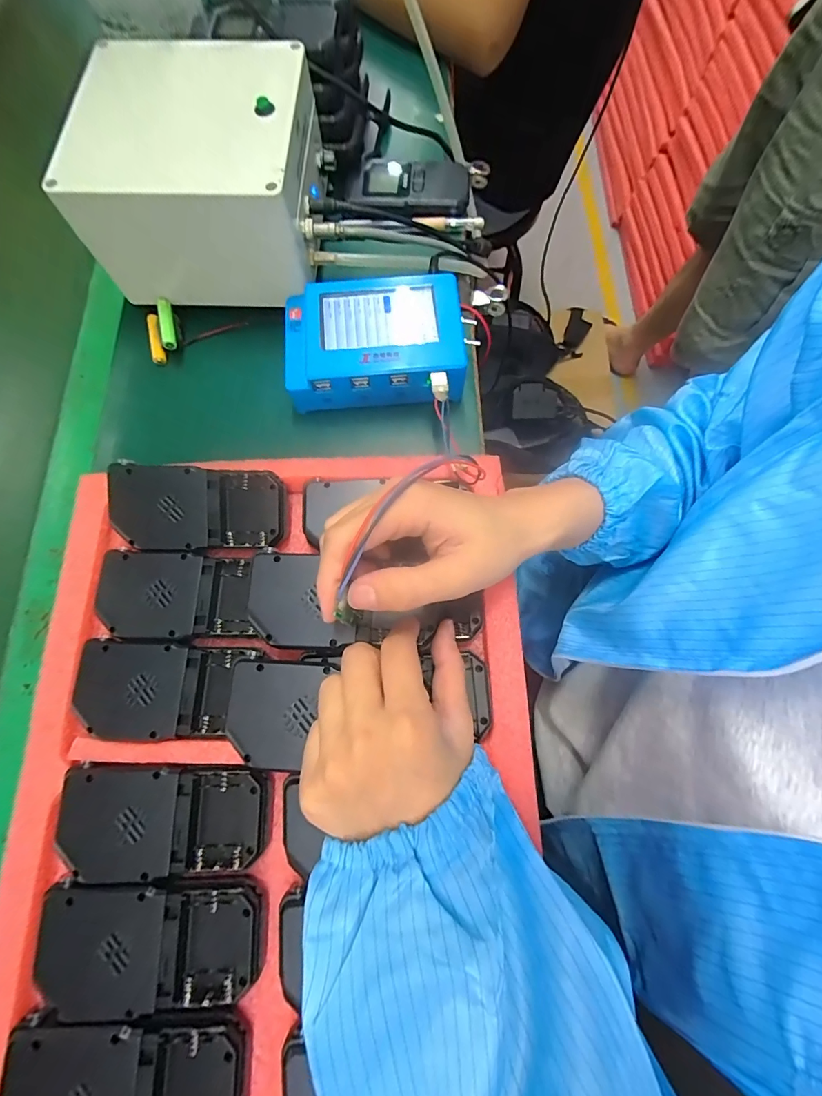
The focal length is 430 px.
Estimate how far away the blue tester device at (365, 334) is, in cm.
34.4
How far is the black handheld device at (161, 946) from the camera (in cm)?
23.0
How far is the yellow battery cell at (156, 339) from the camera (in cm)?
36.8
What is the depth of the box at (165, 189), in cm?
35.0
